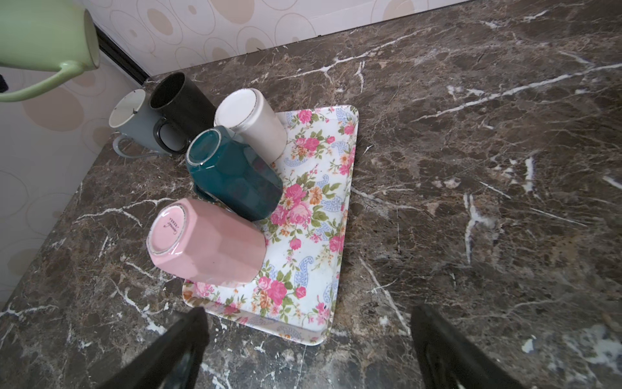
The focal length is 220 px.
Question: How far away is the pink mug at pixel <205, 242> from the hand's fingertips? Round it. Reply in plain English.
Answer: approx 15 cm

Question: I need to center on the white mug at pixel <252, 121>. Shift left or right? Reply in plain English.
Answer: The answer is left.

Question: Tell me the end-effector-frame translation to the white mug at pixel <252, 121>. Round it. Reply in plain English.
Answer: In gripper coordinates, the offset from the fingertips to the white mug at pixel <252, 121> is 7 cm left, 4 cm up and 24 cm forward.

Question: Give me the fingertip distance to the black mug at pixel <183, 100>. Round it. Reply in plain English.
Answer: It's 39 cm.

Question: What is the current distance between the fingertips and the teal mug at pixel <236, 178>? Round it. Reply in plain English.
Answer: The teal mug at pixel <236, 178> is 18 cm away.

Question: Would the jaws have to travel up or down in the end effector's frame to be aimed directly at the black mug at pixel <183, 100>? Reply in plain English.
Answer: For pointing at the black mug at pixel <183, 100>, the required vertical shift in the gripper's own frame is up.

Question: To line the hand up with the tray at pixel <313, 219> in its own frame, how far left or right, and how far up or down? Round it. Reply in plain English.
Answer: Aligning the claw with the tray at pixel <313, 219> in the tool frame takes 1 cm right and 7 cm down.

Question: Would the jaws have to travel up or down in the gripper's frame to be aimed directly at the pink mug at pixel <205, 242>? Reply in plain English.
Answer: To aim directly at the pink mug at pixel <205, 242>, the end effector must shift, in its own frame, down.

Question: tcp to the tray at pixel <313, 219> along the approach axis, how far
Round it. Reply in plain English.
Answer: 18 cm or so.

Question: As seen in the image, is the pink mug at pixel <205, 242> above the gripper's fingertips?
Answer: Yes.

